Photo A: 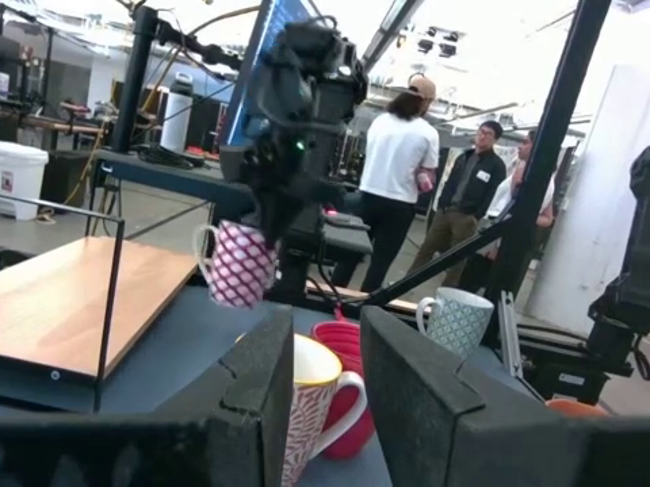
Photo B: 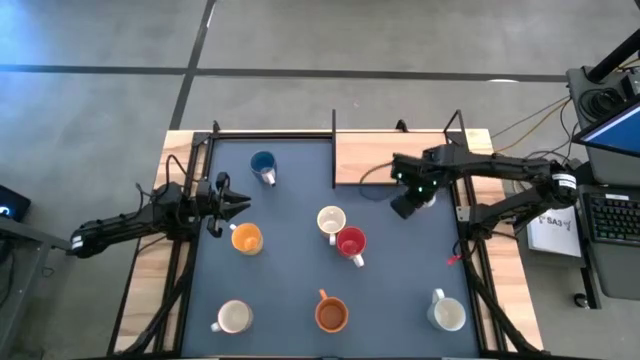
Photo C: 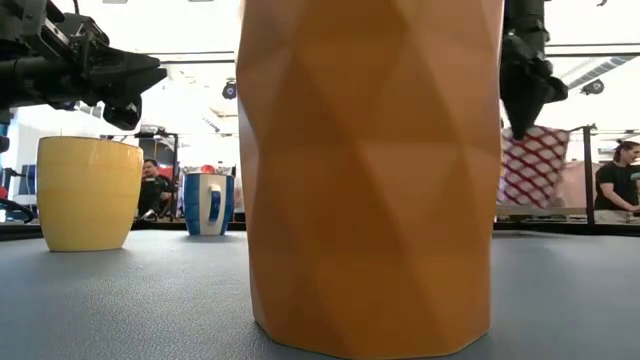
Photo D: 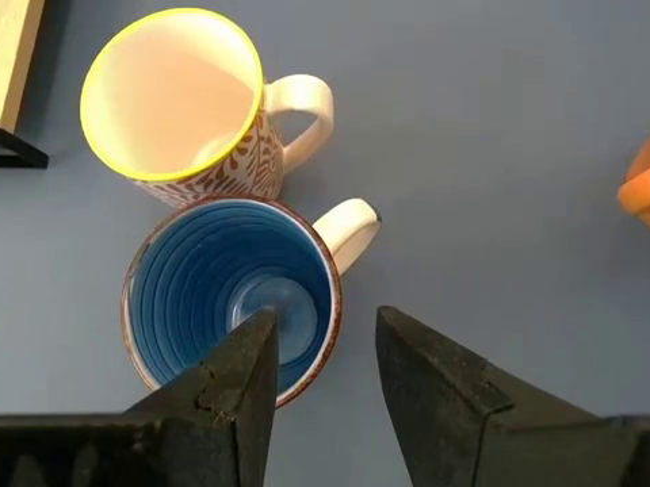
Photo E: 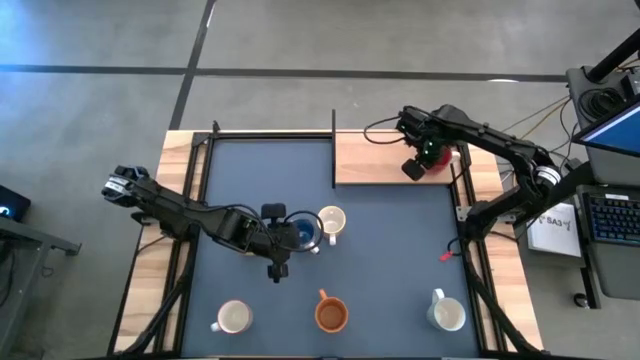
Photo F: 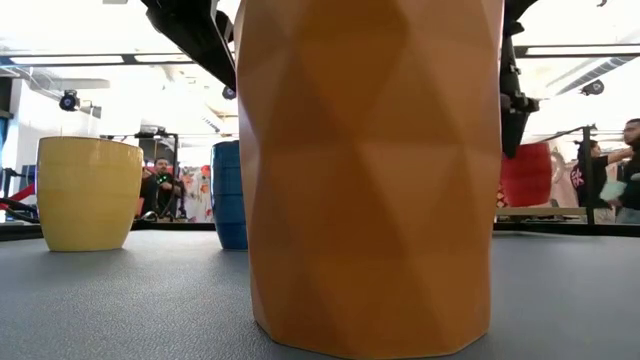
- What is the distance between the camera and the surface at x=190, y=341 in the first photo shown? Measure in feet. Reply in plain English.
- In camera coordinates, the surface at x=190, y=341 in the first photo shown has a depth of 1.8 feet.
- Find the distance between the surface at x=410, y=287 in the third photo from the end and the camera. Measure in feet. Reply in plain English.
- The surface at x=410, y=287 in the third photo from the end has a depth from the camera of 0.9 feet.
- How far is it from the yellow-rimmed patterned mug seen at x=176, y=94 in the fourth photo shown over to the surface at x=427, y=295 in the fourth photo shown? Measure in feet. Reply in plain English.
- From the yellow-rimmed patterned mug seen at x=176, y=94 in the fourth photo shown to the surface at x=427, y=295 in the fourth photo shown it is 0.6 feet.
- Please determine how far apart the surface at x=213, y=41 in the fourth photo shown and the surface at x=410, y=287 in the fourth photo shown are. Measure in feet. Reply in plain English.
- The real-world distance between the surface at x=213, y=41 in the fourth photo shown and the surface at x=410, y=287 in the fourth photo shown is approximately 0.6 feet.
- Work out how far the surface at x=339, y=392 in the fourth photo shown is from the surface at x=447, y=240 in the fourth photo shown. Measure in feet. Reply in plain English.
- The straight-line distance between the surface at x=339, y=392 in the fourth photo shown and the surface at x=447, y=240 in the fourth photo shown is 0.4 feet.
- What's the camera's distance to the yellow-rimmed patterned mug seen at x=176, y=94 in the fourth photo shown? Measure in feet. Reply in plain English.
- From the lens, the yellow-rimmed patterned mug seen at x=176, y=94 in the fourth photo shown is about 0.7 feet away.
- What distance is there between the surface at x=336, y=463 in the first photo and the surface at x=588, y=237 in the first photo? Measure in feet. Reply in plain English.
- The surface at x=336, y=463 in the first photo and the surface at x=588, y=237 in the first photo sit about 11.6 feet from each other.
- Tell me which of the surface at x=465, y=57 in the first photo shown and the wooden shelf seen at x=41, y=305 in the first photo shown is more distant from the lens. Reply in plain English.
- Of the surface at x=465, y=57 in the first photo shown and the wooden shelf seen at x=41, y=305 in the first photo shown, the one sitting further away is the surface at x=465, y=57 in the first photo shown.
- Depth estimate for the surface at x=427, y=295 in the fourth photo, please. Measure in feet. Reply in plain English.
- Measured from the camera, the surface at x=427, y=295 in the fourth photo is 0.9 feet away.
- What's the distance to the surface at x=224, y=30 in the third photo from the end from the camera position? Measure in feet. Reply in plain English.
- Along the camera's viewing axis, the surface at x=224, y=30 in the third photo from the end is 0.6 feet out.
